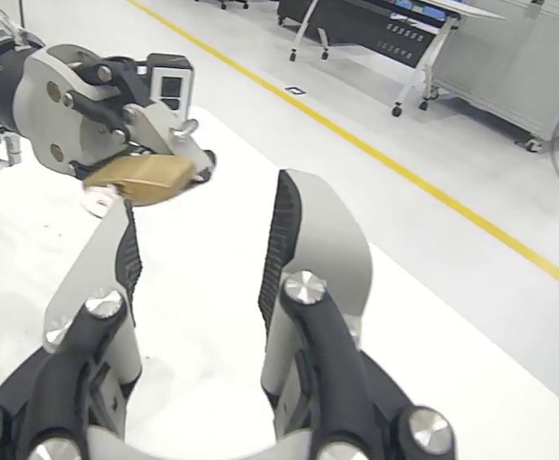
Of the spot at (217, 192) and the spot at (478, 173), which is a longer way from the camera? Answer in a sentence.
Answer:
That's the spot at (478, 173).
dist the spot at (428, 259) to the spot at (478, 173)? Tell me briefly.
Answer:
approx 40.3 inches
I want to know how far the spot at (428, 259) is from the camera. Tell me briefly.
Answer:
Around 71.9 inches.
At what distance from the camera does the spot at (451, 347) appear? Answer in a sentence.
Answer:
Its depth is about 17.8 inches.
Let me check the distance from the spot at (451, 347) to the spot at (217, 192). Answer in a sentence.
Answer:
The distance is about 12.6 inches.
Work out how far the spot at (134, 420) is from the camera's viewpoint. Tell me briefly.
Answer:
12.0 inches.
